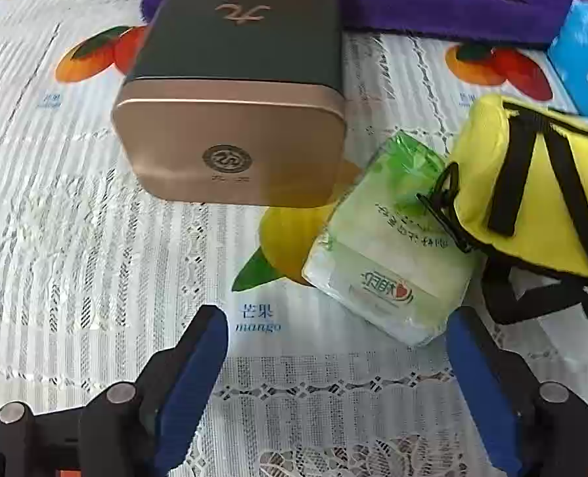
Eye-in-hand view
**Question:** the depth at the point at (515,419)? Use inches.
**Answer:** The camera is 2.5in from the point at (515,419).

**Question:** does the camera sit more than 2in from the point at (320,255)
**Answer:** Yes

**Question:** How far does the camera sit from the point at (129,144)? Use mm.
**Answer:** Roughly 135mm from the viewpoint.

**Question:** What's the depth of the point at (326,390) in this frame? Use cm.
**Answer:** 14.2cm from the camera.

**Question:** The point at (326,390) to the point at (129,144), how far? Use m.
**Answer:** Roughly 0.114m.

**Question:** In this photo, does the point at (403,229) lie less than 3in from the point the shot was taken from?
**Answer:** No

